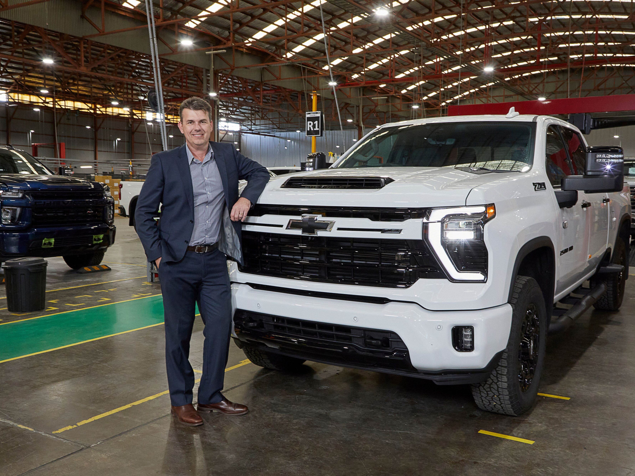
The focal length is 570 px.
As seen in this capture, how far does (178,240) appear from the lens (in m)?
3.23

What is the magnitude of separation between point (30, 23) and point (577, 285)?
765 inches

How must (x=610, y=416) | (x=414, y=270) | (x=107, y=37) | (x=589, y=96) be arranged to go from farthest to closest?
(x=589, y=96) > (x=107, y=37) > (x=610, y=416) > (x=414, y=270)

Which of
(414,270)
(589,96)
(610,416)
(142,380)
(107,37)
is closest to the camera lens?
(414,270)

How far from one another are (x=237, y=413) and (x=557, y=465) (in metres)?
1.81

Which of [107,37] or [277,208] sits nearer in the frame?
[277,208]

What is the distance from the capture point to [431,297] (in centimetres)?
281

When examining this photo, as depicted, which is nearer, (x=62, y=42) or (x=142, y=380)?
(x=142, y=380)

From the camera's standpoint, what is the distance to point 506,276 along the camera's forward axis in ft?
9.61

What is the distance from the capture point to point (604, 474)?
2.70m

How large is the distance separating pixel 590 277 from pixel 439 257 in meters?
3.36

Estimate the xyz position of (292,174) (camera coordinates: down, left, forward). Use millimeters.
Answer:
(-420, 164, 3746)

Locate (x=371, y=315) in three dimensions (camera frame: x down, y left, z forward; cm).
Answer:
(39, -27, 289)

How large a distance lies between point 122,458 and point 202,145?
1751 millimetres

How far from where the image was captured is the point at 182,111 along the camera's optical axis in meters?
3.29

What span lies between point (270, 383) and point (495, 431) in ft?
5.25

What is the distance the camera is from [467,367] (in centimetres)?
286

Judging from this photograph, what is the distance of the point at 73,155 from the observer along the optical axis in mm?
40041

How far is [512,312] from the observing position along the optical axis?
9.81ft

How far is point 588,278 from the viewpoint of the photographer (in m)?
5.34

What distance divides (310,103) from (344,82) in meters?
5.75

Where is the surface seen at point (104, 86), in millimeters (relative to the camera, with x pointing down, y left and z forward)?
(-8863, 12449, 33518)
